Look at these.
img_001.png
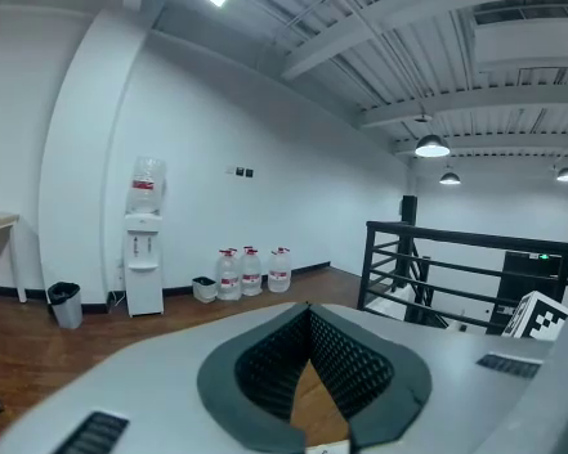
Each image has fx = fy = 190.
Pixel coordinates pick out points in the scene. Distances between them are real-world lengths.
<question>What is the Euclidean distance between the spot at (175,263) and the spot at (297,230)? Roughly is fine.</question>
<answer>1.5 metres</answer>
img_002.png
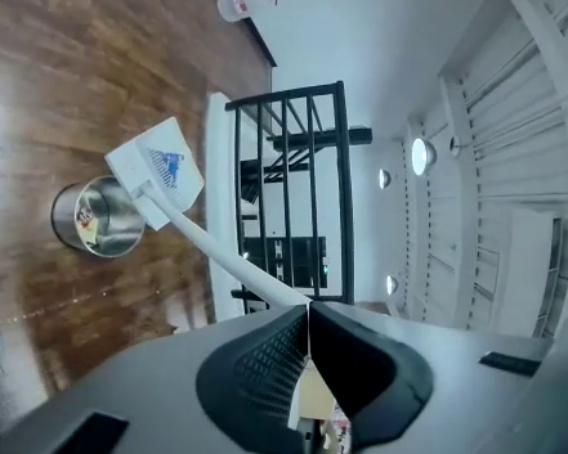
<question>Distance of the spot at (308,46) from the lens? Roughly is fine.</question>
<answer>1.7 metres</answer>
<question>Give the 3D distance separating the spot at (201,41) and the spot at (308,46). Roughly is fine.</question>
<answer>1.3 metres</answer>
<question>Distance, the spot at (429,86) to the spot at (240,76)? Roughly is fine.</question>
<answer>2.7 metres</answer>
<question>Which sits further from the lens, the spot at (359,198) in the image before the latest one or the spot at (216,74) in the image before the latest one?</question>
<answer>The spot at (359,198) in the image before the latest one</answer>
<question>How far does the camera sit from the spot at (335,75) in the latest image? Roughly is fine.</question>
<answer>2.1 metres</answer>
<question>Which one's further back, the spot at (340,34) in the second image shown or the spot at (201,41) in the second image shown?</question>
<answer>The spot at (340,34) in the second image shown</answer>
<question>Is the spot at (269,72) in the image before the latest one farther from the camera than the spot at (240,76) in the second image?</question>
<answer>Yep</answer>
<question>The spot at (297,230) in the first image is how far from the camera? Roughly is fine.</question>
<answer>2.6 metres</answer>
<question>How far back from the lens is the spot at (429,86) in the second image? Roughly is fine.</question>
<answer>1.9 metres</answer>
